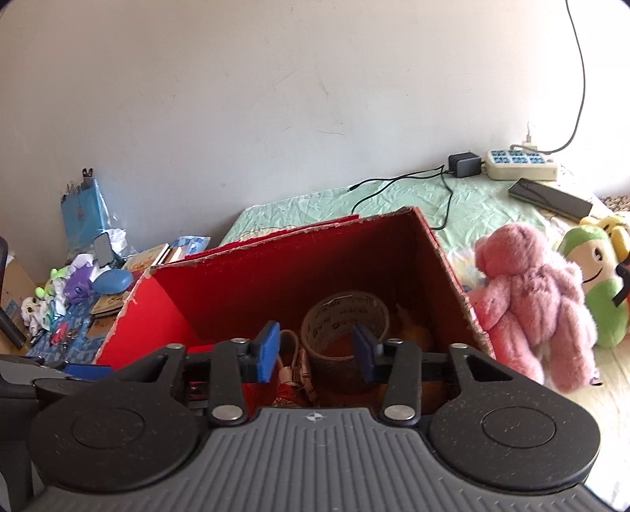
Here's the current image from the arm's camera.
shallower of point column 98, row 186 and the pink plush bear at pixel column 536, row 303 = The pink plush bear at pixel column 536, row 303
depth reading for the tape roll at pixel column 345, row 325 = 24.2 centimeters
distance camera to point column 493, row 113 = 41.3 centimeters
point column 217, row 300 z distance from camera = 25.4 centimeters
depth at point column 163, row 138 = 49.1 centimeters
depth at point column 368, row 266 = 23.2 centimeters
